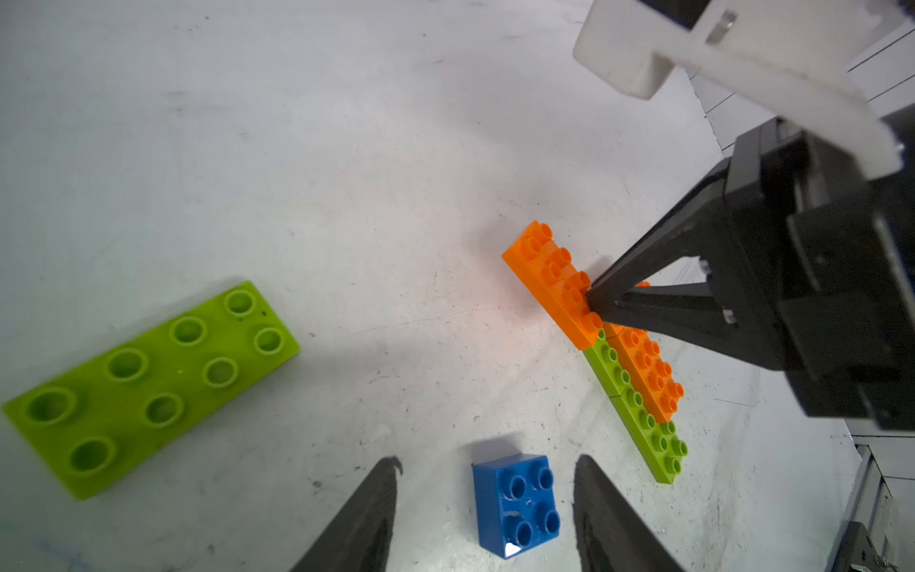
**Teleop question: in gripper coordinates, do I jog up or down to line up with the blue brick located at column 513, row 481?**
down

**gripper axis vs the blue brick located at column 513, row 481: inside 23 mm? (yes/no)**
no

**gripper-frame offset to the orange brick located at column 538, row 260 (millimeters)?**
37 right, 24 up, 92 forward

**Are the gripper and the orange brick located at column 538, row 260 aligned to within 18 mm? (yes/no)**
no

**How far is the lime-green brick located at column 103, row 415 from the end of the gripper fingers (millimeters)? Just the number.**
104

